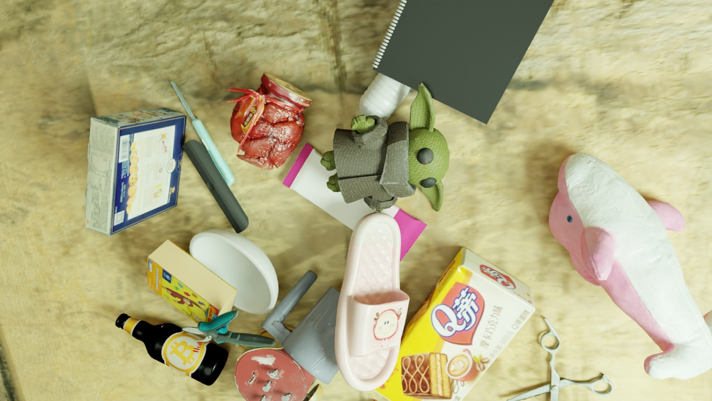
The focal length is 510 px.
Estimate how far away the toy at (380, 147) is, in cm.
62.2
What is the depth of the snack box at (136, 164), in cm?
68.2
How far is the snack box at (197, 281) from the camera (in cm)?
74.9
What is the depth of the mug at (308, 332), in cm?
70.2
